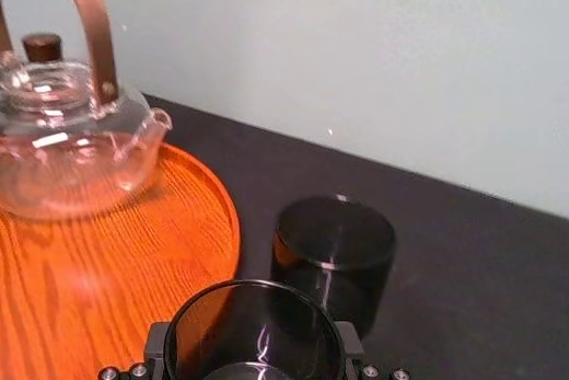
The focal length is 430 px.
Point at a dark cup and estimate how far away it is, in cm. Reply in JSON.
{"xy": [335, 244], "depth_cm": 26.2}
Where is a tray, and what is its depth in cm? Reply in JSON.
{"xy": [7, 315], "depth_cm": 24.7}
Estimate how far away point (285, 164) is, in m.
0.405
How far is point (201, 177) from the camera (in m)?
0.365
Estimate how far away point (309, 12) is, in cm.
39.7
